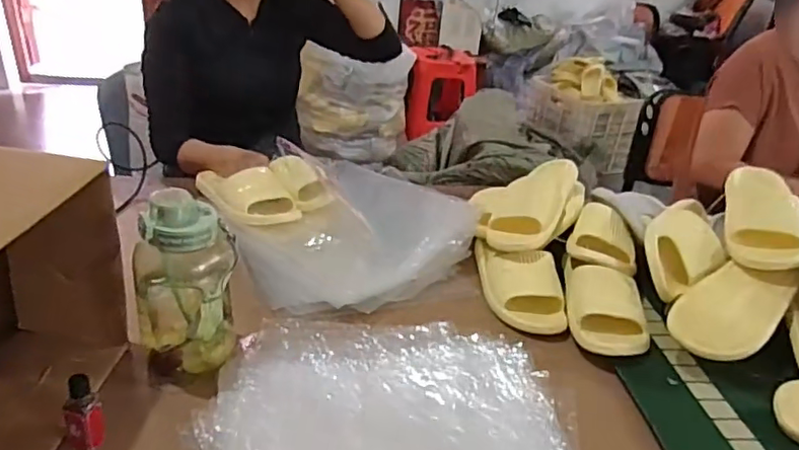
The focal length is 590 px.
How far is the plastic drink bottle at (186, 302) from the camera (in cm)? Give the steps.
Opposite edges: (183, 189), (186, 388)
Physical size across the line of sight ≈ 22.3 cm
Size in pixels = sqrt((186 - 183)^2 + (388 - 189)^2) = 199 px
Depth = focal length * physical size / size in pixels = 590 * 22.3 / 199 = 66.1 cm
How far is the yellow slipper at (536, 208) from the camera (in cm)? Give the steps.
Opposite edges: (556, 159), (509, 251)
Physical size across the line of sight ≈ 17.3 cm
Size in pixels = sqrt((556 - 509)^2 + (251 - 159)^2) = 103 px
Depth = focal length * physical size / size in pixels = 590 * 17.3 / 103 = 99.1 cm
